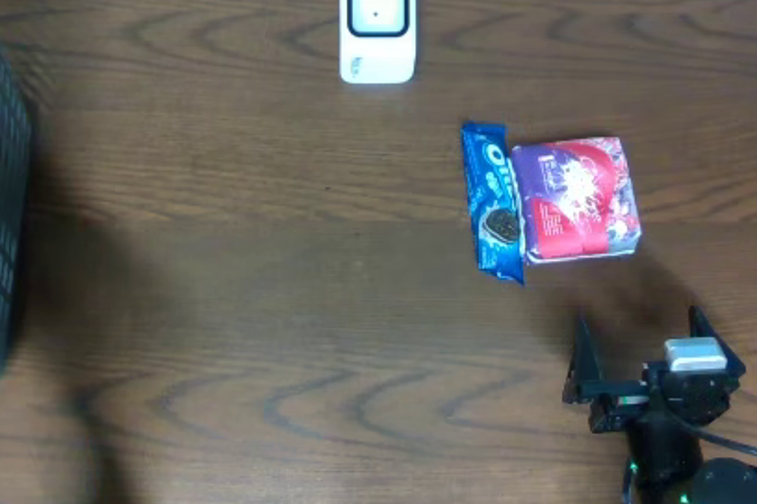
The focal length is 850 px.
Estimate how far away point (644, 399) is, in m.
0.693
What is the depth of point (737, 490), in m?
0.596
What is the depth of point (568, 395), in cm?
73.3
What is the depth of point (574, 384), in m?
0.709
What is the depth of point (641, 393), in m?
0.695
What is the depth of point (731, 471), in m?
0.601
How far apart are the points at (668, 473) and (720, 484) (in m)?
0.077
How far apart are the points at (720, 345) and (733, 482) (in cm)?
15.3
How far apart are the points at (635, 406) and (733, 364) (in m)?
0.091
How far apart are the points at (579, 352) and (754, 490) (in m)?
0.176
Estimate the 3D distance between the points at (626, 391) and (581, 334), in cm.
6.6
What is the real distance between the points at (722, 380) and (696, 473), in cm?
14.5
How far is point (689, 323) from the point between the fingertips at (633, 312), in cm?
5.0
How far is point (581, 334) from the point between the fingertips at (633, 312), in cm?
6.1
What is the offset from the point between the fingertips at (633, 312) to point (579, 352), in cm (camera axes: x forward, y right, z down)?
-3.7, -5.9, 3.3
